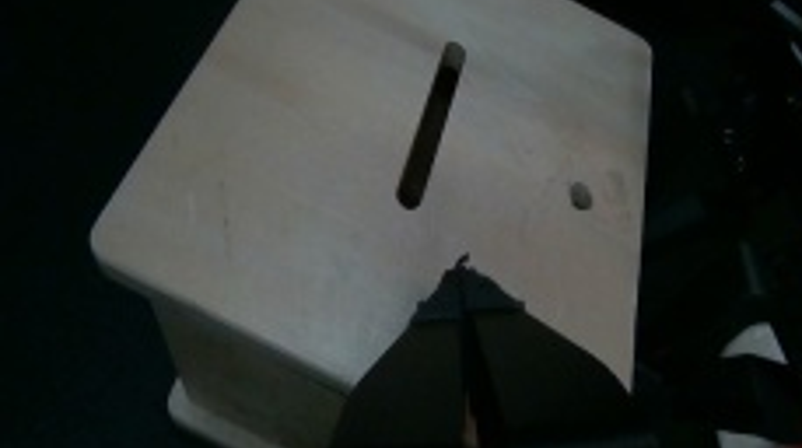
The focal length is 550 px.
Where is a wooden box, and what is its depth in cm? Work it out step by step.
Pixel: (264, 225)
Edge pixels: (174, 106), (633, 347)
Apparent size = √((633 - 174)² + (347 - 106)²) = 518 px
Real size ≈ 14.4 cm
Distance from the camera = focal length · real size / apparent size = 550 · 14.4 / 518 = 15.3 cm
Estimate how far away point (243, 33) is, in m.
0.176
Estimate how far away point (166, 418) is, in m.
0.224
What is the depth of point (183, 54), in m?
0.301
